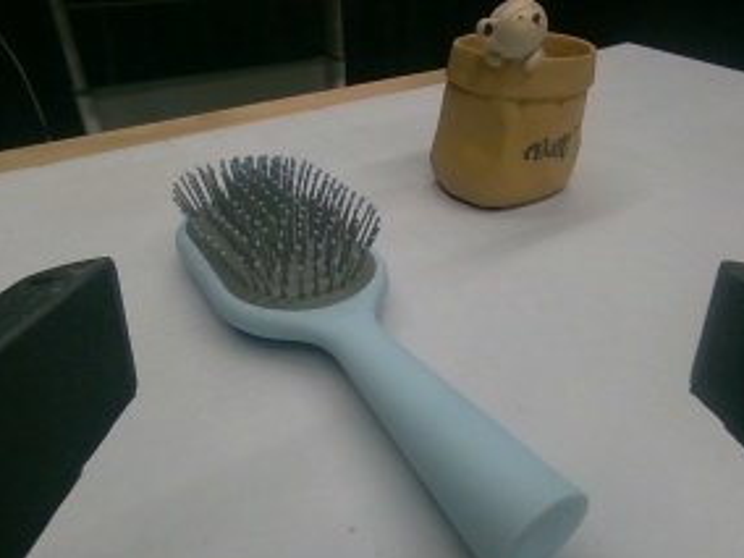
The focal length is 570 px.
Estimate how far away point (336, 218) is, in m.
0.24
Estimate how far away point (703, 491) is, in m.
0.17
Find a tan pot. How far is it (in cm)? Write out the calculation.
Position in the image: (506, 145)
Edge pixels: (442, 105), (579, 131)
Apparent size = √((579 - 442)² + (131 - 105)²) = 139 px
True size ≈ 7.5 cm
Depth = focal length · true size / apparent size = 570 · 7.5 / 139 = 30.8 cm
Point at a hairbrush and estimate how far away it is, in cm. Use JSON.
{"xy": [279, 229], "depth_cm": 23.2}
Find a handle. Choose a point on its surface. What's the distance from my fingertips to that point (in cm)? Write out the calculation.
Where the fingertips would meet: at (411, 290), depth ≈ 10.8 cm
Handle: at (514, 506), depth ≈ 13.4 cm
Forward = object depth - fingertip depth = 13.4 - 10.8 = 2.6 cm
Right of the fingertips ≈ 2.6 cm
Down from the fingertips ≈ 5.0 cm
Total distance = √(forward² + right² + down²) = √(2.6² + 2.6² + 5.0²) = 6.2 cm
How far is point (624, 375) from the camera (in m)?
0.21
